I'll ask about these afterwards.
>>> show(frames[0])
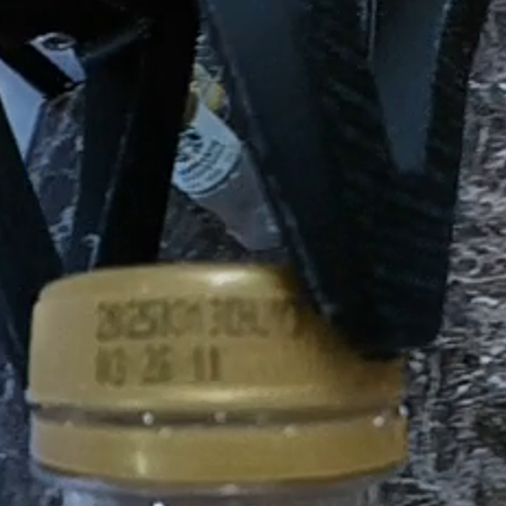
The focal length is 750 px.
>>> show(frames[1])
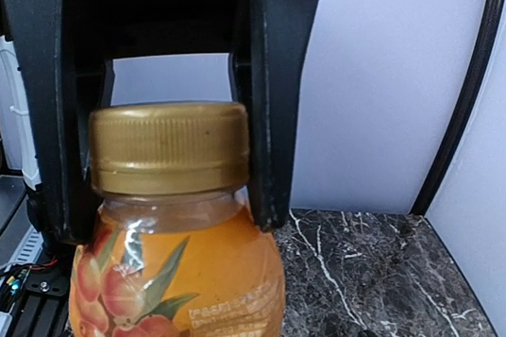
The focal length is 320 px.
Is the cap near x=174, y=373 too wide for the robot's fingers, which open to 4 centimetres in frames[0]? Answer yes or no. No.
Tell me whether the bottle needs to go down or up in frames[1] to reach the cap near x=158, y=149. Up.
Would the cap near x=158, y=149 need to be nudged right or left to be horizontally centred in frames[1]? Right.
